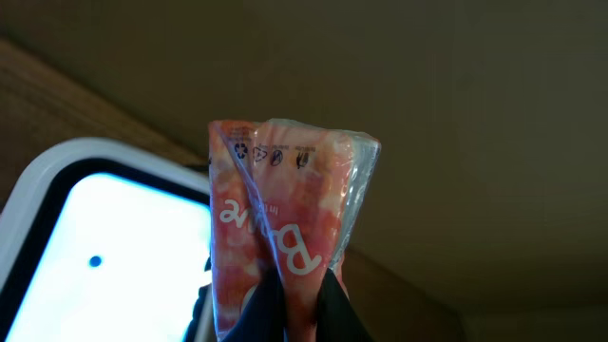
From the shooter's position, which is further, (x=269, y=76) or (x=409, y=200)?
(x=409, y=200)

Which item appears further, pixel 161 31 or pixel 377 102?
pixel 377 102

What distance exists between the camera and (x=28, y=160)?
172 mm

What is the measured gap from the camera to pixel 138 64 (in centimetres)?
20.1

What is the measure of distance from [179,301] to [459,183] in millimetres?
254

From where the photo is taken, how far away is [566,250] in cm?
38.8

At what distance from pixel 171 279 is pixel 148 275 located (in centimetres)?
1.1

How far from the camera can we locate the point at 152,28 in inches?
7.07

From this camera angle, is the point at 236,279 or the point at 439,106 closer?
the point at 236,279

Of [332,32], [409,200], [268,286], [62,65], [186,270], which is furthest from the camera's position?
[409,200]

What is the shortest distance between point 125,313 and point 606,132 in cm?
31.4

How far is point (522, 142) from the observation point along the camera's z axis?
0.233 metres

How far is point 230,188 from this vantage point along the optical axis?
9.0cm

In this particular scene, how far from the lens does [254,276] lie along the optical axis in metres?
0.092

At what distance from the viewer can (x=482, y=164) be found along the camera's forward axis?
0.850 ft

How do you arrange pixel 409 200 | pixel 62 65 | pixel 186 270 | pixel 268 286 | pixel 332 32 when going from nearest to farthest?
pixel 268 286 < pixel 186 270 < pixel 332 32 < pixel 62 65 < pixel 409 200

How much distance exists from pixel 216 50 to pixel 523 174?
0.268 metres

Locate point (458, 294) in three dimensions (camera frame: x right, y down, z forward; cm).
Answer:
(29.9, 23.5, 58.0)

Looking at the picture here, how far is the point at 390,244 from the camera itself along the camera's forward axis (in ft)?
1.345

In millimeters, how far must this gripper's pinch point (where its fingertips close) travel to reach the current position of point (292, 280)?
16

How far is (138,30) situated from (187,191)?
110 millimetres

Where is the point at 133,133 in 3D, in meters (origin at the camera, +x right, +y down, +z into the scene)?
(-0.125, -0.027, 0.229)

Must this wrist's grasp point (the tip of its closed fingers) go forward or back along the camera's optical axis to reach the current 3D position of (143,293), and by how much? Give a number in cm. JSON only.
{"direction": "forward", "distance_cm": 3.1}

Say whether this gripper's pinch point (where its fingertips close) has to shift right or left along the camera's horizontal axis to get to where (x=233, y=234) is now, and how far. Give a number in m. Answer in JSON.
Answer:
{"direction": "left", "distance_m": 0.020}

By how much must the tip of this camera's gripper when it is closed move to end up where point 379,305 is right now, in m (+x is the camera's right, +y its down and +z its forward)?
(0.110, 0.155, 0.335)

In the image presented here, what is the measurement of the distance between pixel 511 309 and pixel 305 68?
720 mm

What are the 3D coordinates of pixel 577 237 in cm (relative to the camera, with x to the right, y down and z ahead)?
(32.1, 7.8, 35.5)
